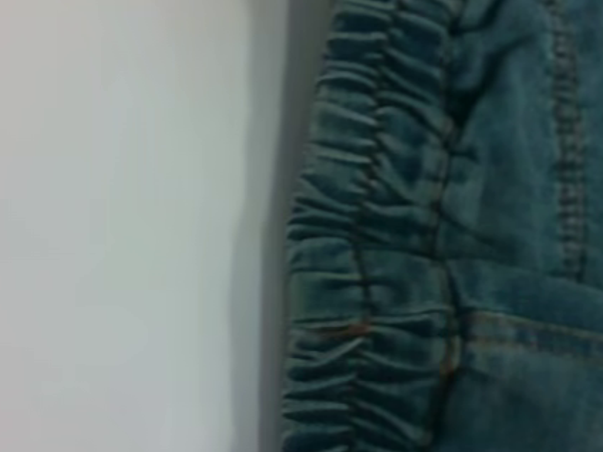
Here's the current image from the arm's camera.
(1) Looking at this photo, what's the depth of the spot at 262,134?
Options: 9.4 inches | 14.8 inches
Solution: 9.4 inches
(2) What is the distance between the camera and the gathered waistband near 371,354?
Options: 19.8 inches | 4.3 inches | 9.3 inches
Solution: 9.3 inches
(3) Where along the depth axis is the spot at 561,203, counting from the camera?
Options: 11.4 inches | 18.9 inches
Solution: 11.4 inches
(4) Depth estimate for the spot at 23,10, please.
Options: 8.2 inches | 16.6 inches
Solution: 8.2 inches
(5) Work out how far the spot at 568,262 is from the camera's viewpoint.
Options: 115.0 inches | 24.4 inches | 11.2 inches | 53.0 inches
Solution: 11.2 inches
